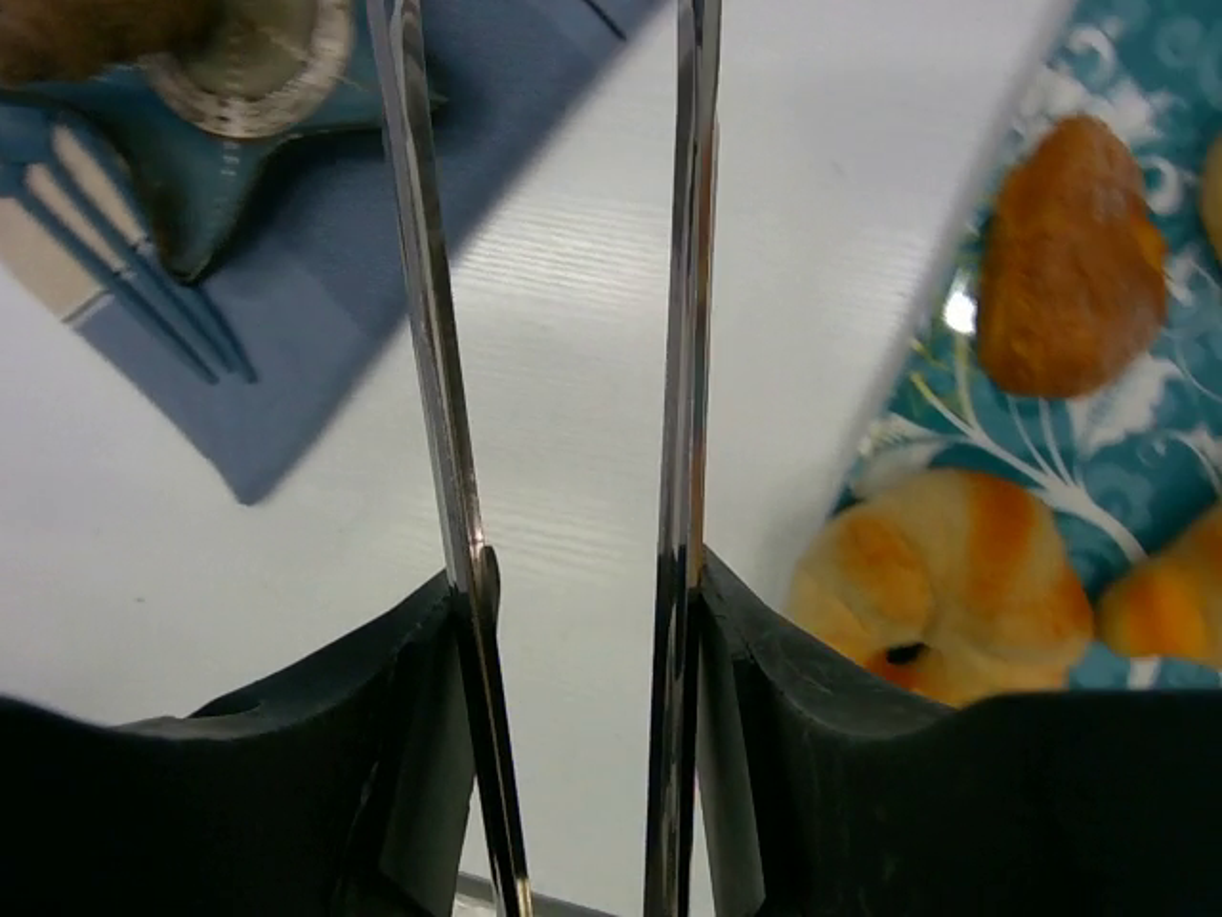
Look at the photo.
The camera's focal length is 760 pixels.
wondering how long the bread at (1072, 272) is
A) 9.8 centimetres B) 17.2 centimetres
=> A)
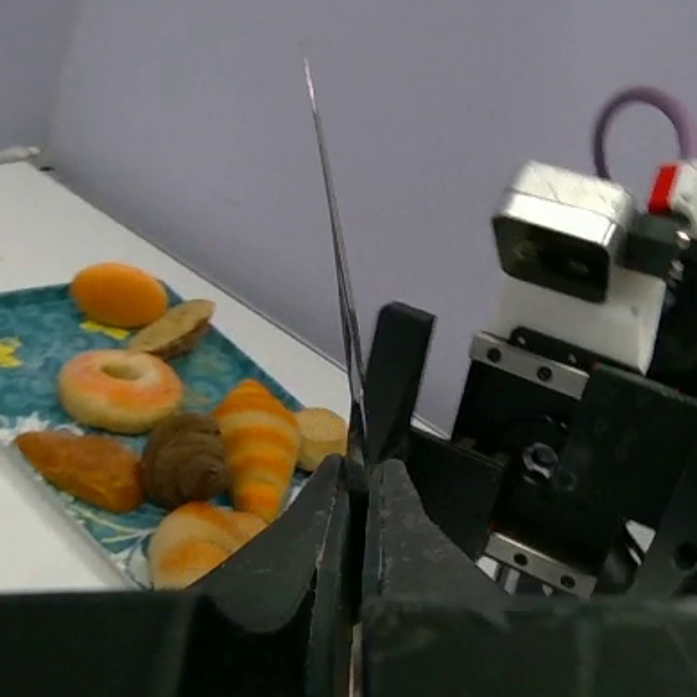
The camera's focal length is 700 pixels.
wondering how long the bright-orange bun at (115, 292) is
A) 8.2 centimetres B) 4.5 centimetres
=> A)
